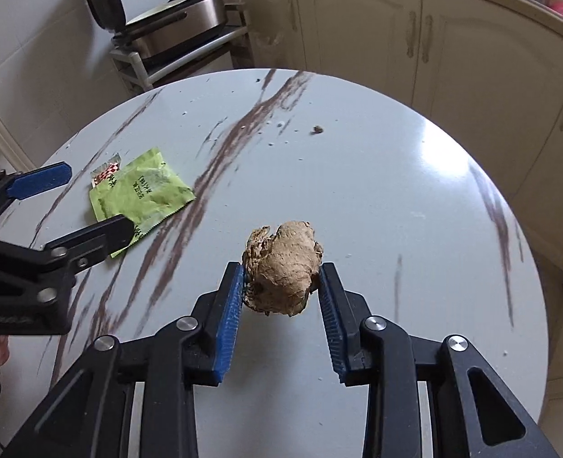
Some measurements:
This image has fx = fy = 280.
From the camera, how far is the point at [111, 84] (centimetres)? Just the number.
75.6
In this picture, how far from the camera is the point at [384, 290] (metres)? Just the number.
0.134
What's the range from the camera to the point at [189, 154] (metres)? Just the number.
0.216
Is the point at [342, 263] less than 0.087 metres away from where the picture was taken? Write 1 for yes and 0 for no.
0
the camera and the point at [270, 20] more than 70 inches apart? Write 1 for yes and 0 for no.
0
